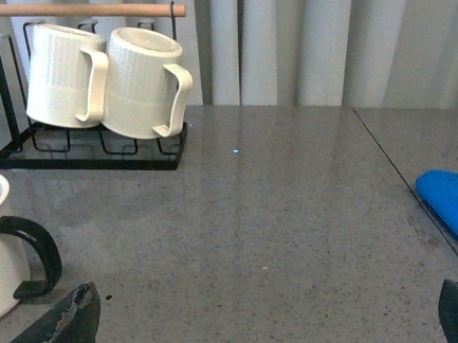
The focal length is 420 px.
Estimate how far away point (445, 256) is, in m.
0.371
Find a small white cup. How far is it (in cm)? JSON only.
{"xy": [68, 65], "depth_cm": 43.4}
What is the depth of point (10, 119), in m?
0.544
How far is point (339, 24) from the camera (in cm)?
67.6
